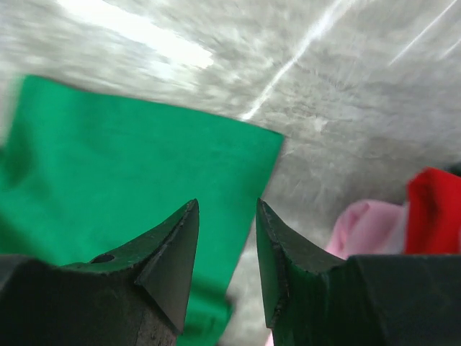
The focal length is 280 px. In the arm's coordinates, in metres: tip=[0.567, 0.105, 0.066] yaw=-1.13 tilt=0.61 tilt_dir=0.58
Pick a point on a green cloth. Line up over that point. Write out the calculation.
Green cloth: at (96, 167)
Spot straight below the gripper: (233, 185)
Error right in the picture ≈ -0.091 m
Error up in the picture ≈ 0.010 m
Picture right, in the arm's axes = (cos(yaw), sin(yaw)) = (cos(-1.13), sin(-1.13)) = (0.427, -0.904)
Picture up, in the arm's axes = (-sin(yaw), cos(yaw)) = (0.904, 0.427)
Move = error right · picture right + error up · picture up = -0.091 · (0.427, -0.904) + 0.010 · (0.904, 0.427) = (-0.030, 0.087) m
Target = tip + move = (0.567, 0.105) + (-0.030, 0.087) = (0.537, 0.192) m
Length of the move = √((-0.030)² + 0.087²) = 0.092 m
Lined up to begin with (within 0.02 m)? 0.092 ≥ 0.02, so no
